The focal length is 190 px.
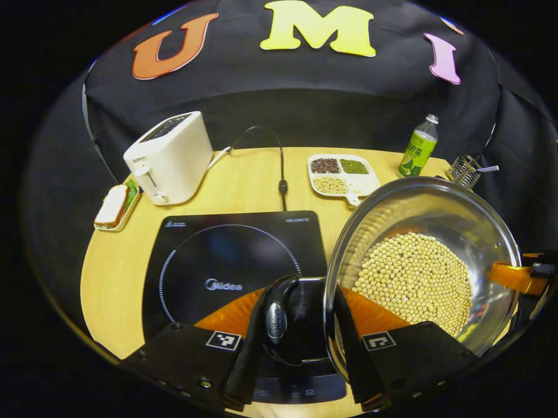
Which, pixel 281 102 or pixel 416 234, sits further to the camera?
pixel 281 102

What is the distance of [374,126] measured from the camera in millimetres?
503

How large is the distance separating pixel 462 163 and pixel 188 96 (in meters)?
0.821

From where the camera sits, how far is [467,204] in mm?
139

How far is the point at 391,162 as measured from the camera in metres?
0.432

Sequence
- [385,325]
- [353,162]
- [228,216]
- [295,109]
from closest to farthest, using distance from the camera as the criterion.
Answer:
[385,325] < [228,216] < [353,162] < [295,109]

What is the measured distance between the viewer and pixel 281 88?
41.5 cm

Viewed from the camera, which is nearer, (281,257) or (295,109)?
(281,257)

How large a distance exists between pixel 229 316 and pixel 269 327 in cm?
2.7

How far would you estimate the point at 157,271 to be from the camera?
21.5cm

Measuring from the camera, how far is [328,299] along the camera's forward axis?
0.341 feet

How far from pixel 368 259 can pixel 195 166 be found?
0.380m

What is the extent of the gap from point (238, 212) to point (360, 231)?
246 mm

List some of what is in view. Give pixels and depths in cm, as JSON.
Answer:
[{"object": "pot", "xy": [425, 261], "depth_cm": 16.1}]

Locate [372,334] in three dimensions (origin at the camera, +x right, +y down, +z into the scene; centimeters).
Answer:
(4.0, 6.7, 5.9)

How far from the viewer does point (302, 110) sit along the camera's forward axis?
1.546 ft

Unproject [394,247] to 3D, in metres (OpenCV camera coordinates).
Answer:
(0.131, 0.050, 0.178)

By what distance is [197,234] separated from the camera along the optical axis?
25.8cm
